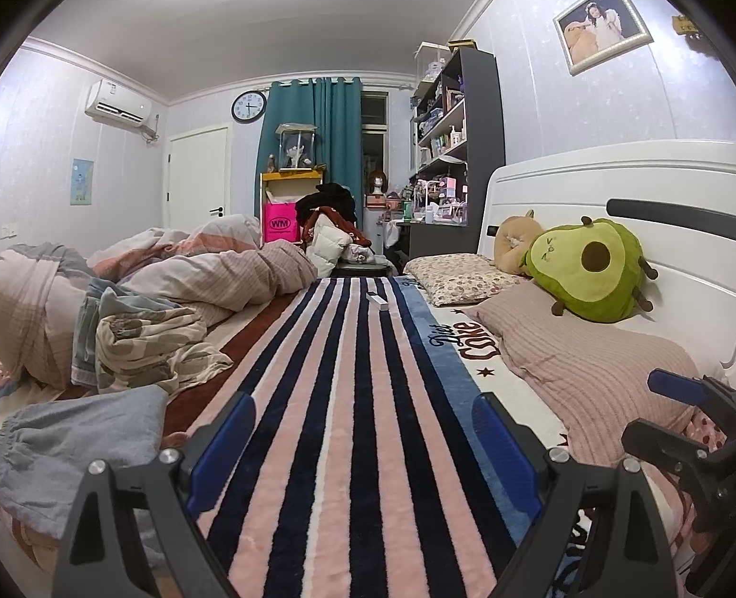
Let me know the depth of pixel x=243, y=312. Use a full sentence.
In camera coordinates, pixel x=243, y=312 has a depth of 889mm.
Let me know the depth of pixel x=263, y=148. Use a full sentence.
In camera coordinates, pixel x=263, y=148 has a depth of 2667mm.
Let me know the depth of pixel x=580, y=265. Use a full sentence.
In camera coordinates, pixel x=580, y=265 has a depth of 595mm.
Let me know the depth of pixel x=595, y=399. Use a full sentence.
In camera coordinates, pixel x=595, y=399 has a depth of 311mm.
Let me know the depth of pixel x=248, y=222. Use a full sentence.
In camera coordinates, pixel x=248, y=222 has a depth of 994mm.
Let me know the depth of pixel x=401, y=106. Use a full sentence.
In camera coordinates, pixel x=401, y=106 has a depth of 2781mm.
